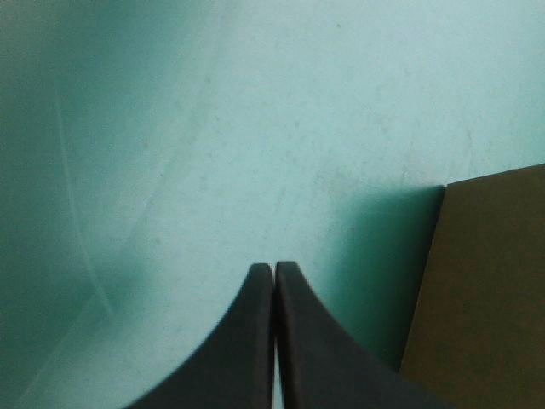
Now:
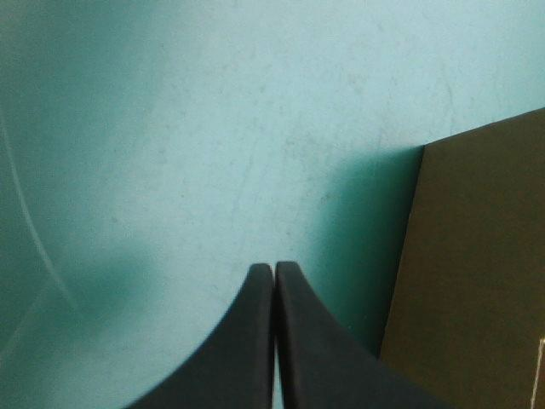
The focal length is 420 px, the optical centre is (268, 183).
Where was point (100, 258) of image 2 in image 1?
[141, 277]
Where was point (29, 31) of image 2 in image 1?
[93, 61]
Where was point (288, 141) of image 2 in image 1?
[318, 175]
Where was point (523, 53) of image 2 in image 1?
[539, 102]
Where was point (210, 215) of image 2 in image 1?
[243, 241]
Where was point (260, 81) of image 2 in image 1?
[295, 117]
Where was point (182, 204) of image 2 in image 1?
[218, 230]
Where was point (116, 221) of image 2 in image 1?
[157, 242]
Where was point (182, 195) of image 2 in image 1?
[219, 221]
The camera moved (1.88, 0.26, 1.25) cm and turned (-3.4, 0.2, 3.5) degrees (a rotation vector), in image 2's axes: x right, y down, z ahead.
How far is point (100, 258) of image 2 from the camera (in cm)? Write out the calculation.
Same point in image 1: (141, 277)
Lens distortion: small
Corrected for the turn = (141, 277) rotated by (3.4, -0.2, -3.5) degrees = (146, 259)
Disparity in x = 146 - 100 = 46 px
Pixels from centre = 146 - 268 = -122 px
Depth = (focal length · move right - pixels from centre · move ahead) / disparity = (420 · 1.88 - (-122) · 1.25) / 46 = (789.6 - (-152.5)) / 46 = 942.1 / 46 = 20.5 cm
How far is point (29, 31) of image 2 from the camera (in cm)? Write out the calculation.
Same point in image 1: (93, 61)
Lens distortion: small
Corrected for the turn = (93, 61) rotated by (3.4, -0.2, -3.5) degrees = (80, 45)
Disparity in x = 80 - 29 = 51 px
Pixels from centre = 80 - 268 = -188 px
Depth = (focal length · move right - pixels from centre · move ahead) / disparity = (420 · 1.88 - (-188) · 1.25) / 51 = (789.6 - (-235)) / 51 = 1024.6 / 51 = 20.1 cm
